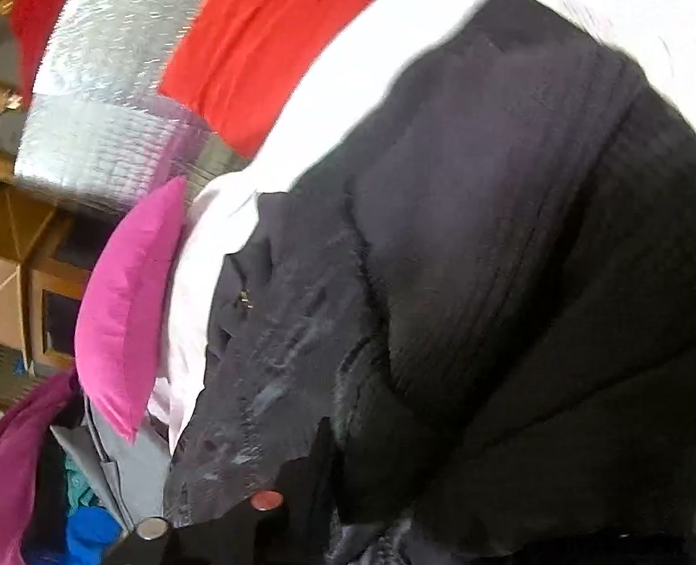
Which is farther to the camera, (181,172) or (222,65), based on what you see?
(181,172)

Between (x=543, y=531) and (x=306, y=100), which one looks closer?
(x=543, y=531)

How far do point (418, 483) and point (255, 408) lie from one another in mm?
110

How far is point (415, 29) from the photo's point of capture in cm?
27.6

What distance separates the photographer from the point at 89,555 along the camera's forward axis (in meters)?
0.49

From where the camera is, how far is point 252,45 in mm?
576

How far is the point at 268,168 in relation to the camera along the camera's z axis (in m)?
0.50

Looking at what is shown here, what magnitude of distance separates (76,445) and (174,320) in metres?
0.45

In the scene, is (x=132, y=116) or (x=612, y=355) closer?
(x=612, y=355)

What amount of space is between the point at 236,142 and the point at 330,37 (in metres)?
0.26

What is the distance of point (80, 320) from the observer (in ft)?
1.76

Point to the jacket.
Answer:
[531,293]

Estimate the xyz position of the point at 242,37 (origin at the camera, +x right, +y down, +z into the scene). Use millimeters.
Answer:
(-201, -455, 585)

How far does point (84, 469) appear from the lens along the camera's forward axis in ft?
2.01

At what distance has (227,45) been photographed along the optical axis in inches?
23.66

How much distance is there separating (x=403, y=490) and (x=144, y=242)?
0.51 metres

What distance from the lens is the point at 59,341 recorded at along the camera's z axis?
0.90 m

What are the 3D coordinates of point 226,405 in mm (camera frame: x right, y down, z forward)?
(-72, 70, 207)
